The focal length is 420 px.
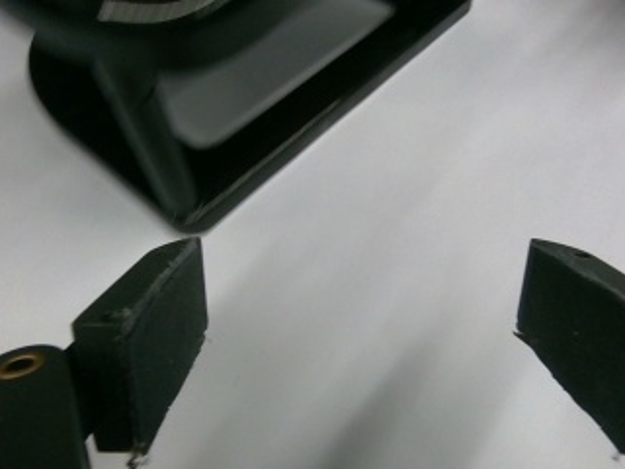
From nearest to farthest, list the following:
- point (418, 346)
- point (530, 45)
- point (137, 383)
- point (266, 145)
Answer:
1. point (137, 383)
2. point (418, 346)
3. point (266, 145)
4. point (530, 45)

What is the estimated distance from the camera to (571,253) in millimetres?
84

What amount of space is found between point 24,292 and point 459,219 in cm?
20.5

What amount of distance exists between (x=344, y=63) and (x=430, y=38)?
0.224 ft

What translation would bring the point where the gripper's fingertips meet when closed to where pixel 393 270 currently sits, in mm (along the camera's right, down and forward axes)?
(23, 10, 80)

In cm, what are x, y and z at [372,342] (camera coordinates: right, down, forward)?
(2.5, 4.5, 17.5)

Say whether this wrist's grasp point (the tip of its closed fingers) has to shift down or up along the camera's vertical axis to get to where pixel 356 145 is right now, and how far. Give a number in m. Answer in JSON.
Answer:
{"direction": "up", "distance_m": 0.056}

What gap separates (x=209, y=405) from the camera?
0.164 m

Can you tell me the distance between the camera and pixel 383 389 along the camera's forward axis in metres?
0.165

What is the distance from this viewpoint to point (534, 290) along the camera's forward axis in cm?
9.0

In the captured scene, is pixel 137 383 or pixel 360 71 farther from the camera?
pixel 360 71

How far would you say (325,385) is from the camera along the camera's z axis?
0.545ft

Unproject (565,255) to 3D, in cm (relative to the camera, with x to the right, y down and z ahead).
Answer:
(5.1, 0.4, 8.4)

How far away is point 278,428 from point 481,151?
0.568ft

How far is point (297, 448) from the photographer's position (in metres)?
0.155

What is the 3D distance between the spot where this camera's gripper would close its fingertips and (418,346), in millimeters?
79

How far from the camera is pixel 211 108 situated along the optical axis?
25.1 cm

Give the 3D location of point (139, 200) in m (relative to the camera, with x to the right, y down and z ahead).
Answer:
(-0.087, -0.017, 0.216)

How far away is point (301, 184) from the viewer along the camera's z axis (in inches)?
8.64

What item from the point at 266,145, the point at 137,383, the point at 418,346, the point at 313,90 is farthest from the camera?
the point at 313,90

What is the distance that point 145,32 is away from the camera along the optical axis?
0.124 meters

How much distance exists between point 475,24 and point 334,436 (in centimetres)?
28.1

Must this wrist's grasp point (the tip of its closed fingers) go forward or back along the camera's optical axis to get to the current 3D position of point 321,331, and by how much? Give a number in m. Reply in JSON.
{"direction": "forward", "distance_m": 0.066}

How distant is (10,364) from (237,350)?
0.381 ft

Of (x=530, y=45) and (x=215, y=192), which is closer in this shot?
(x=215, y=192)

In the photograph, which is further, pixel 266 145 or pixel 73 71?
pixel 73 71
